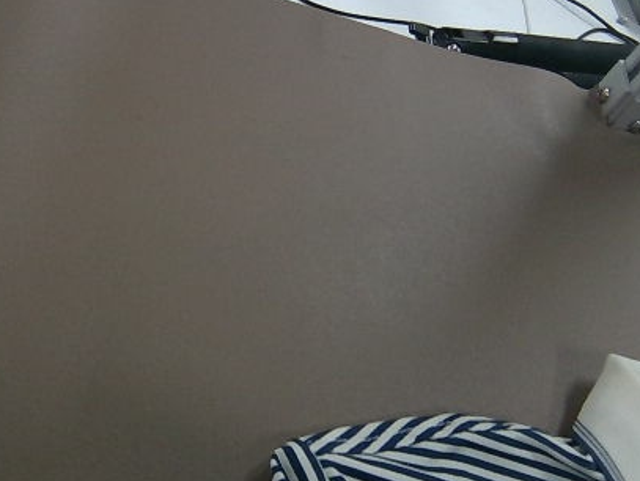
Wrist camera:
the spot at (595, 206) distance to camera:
0.386 meters
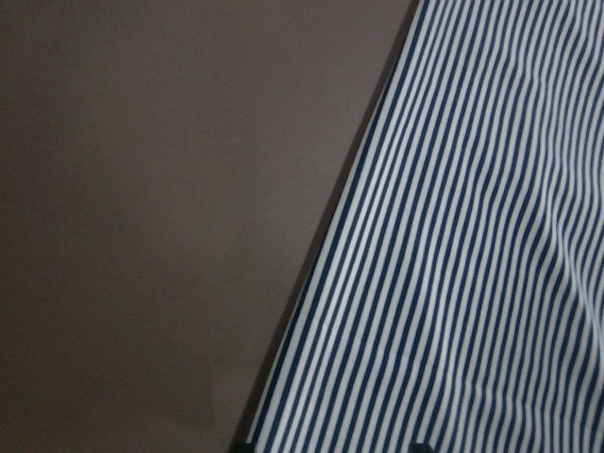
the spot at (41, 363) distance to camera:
0.160 meters
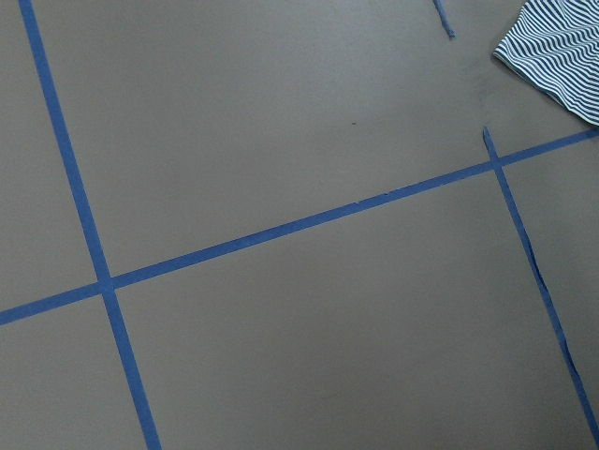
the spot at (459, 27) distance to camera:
0.481 meters
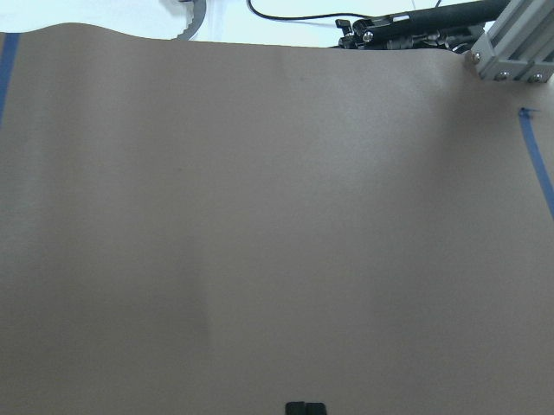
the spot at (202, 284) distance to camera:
0.245 meters
